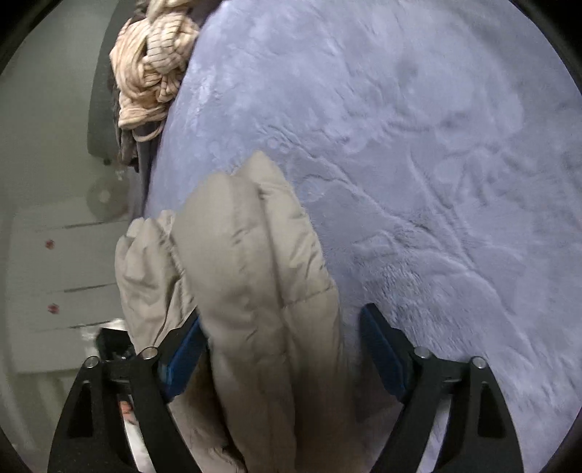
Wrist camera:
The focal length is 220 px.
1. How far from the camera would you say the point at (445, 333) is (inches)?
Roughly 3.2 in.
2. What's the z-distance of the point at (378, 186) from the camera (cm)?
Roughly 11.0 cm.
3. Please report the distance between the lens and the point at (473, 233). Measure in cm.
Roughly 7.3 cm.
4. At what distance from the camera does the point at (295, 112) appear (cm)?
Roughly 14.9 cm.
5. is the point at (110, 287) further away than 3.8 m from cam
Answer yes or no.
No.
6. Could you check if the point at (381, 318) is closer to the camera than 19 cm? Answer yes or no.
Yes.
